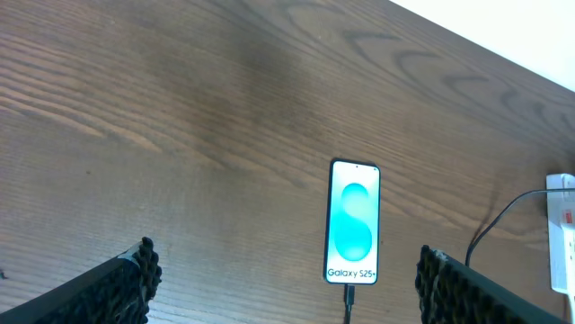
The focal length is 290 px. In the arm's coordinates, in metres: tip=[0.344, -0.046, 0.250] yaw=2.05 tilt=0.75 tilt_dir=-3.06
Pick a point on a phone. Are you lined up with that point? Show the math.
Phone: at (352, 224)
Spot straight below the gripper: (211, 239)
Gap right in the picture ≈ 0.178 m
Gap up in the picture ≈ 0.019 m
Picture right, in the arm's axes = (cos(yaw), sin(yaw)) = (cos(2.05), sin(2.05)) = (-0.461, 0.887)
Picture up, in the arm's axes = (-sin(yaw), cos(yaw)) = (-0.887, -0.461)
Move = gap right · picture right + gap up · picture up = 0.178 · (-0.461, 0.887) + 0.019 · (-0.887, -0.461) = (-0.099, 0.149) m
New position = tip + move = (0.344, -0.046) + (-0.099, 0.149) = (0.245, 0.103) m
Length of the move = √((-0.099)² + 0.149²) = 0.179 m
Lined up (within 0.02 m)? 0.179 ≥ 0.02, so no
